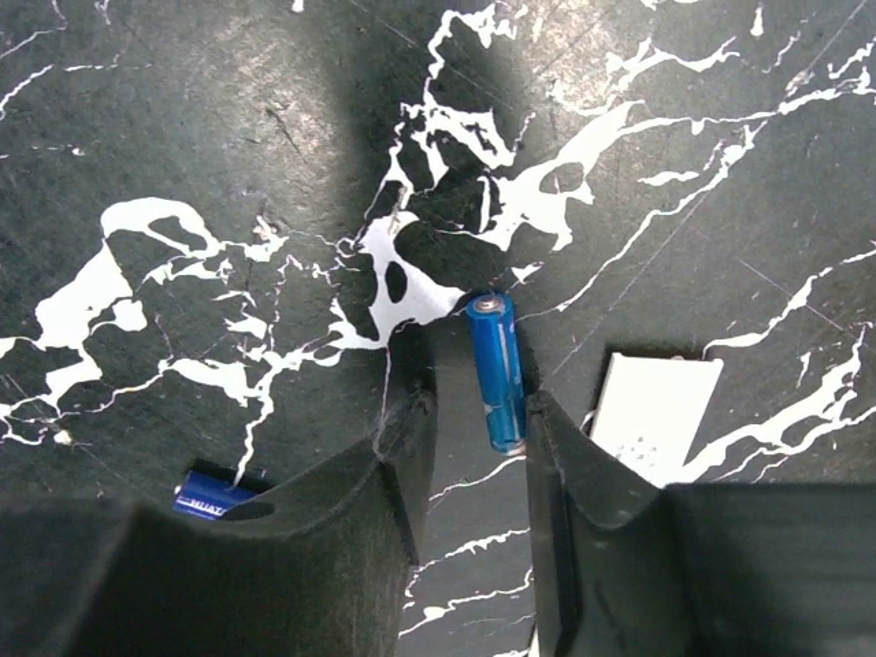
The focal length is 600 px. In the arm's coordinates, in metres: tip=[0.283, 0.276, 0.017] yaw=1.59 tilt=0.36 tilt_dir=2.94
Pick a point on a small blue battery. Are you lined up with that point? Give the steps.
Small blue battery: at (492, 308)
Going straight down, the gripper lands at: (476, 404)
Gap right in the picture ≈ 0.005 m
Gap up in the picture ≈ 0.029 m
Picture right, in the arm's axes = (cos(yaw), sin(yaw)) = (cos(1.59), sin(1.59)) = (-0.019, 1.000)
Picture up, in the arm's axes = (-sin(yaw), cos(yaw)) = (-1.000, -0.019)
Move = gap right × picture right + gap up × picture up = 0.005 × (-0.019, 1.000) + 0.029 × (-1.000, -0.019) = (-0.029, 0.004) m
Target = tip + move = (0.283, 0.276) + (-0.029, 0.004) = (0.254, 0.280) m
Distance to move = √((-0.029)² + 0.004²) = 0.029 m
Lined up (within 0.02 m)? 0.029 ≥ 0.02, so no
